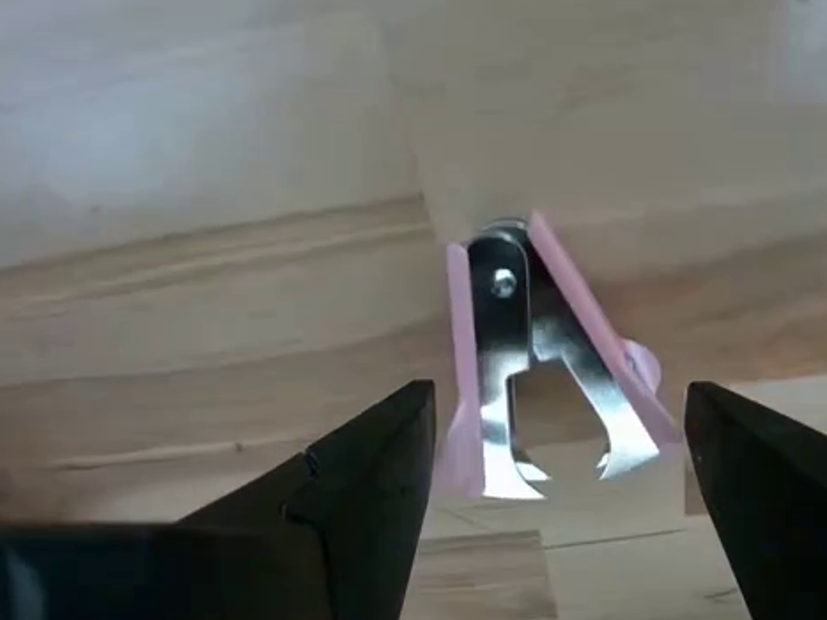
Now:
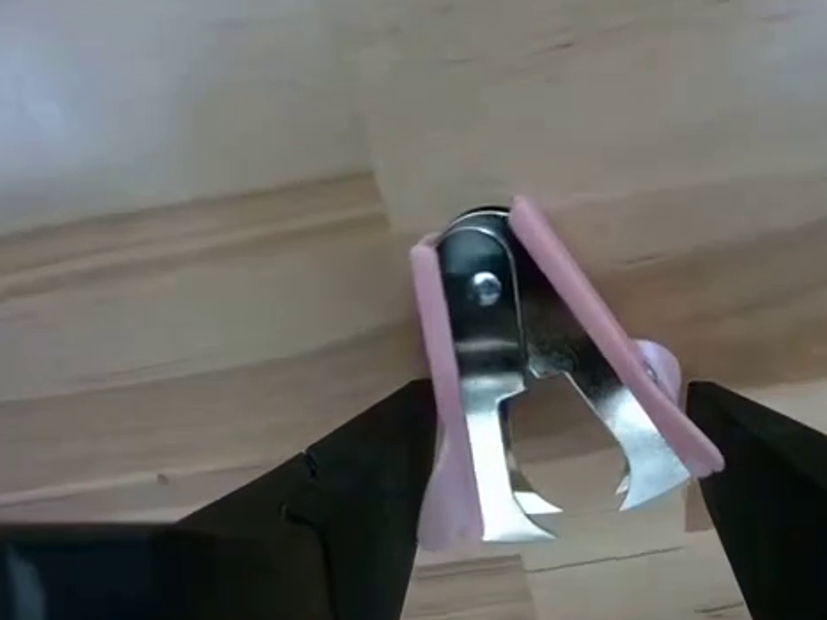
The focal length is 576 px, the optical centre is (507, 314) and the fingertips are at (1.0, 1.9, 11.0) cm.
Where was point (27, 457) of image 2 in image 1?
[131, 424]
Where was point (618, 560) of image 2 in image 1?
[626, 540]
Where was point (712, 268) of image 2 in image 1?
[699, 278]
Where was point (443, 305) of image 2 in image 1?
[469, 295]
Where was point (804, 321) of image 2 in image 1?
[780, 325]
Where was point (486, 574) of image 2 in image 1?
[508, 549]
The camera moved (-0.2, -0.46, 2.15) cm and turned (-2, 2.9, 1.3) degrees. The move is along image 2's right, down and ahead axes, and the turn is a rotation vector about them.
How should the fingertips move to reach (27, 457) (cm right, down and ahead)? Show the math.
In image 1: (131, 424)
Lens distortion: small
With the camera's turn undone = (131, 424) rotated by (2, -2.9, -1.3) degrees = (93, 416)
Parallax in x = 93 - 27 = 66 px
Pixels from centre = 93 - 507 = -414 px
Depth = (focal length · move right - pixels from centre · move ahead) / parallax = (576 · (-0.2) - (-414) · 2.15) / 66 = (-115.2 - (-890.1)) / 66 = 774.9 / 66 = 11.7 cm
Right of the camera ≈ -9.9 cm
Down from the camera ≈ 3.0 cm
From the fingertips = (right, down, depth) - fingertips = (-9.9, 3.0, 11.7) - (1.0, 1.9, 11.0) = (-10.9, 1.1, 0.7) cm
Between the fingers? no
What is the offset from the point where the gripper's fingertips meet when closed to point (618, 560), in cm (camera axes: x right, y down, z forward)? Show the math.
In image 1: (626, 540)
Lens distortion: small
With the camera's turn undone = (626, 540) rotated by (2, -2.9, -1.3) degrees = (599, 513)
Parallax in y = 513 - 560 = -47 px
Pixels from centre = 513 - 314 = 199 px
Depth = (focal length · move down - pixels from centre · move ahead) / parallax = (576 · (-0.46) - 199 · 2.15) / (-47) = (-264.96 - 427.85) / (-47) = -692.81 / (-47) = 14.7 cm
Right of the camera = (x - centre x) · depth / focal length = (618 - 507) · 14.7 / 576 = 2.8 cm
Down from the camera = (y - centre y) · depth / focal length = (560 - 314) · 14.7 / 576 = 6.3 cm
From the fingertips = (right, down, depth) - fingertips = (2.8, 6.3, 14.7) - (1.0, 1.9, 11.0) = (1.8, 4.4, 3.7) cm
Between the fingers? no
